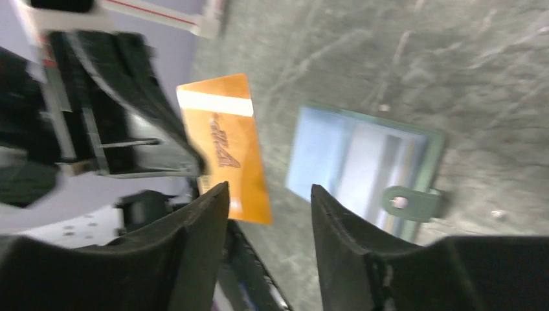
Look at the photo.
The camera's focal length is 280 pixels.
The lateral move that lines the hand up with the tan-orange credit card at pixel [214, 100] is 3.1 centimetres to the left.
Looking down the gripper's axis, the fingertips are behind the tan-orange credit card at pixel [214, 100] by 4.1 centimetres.
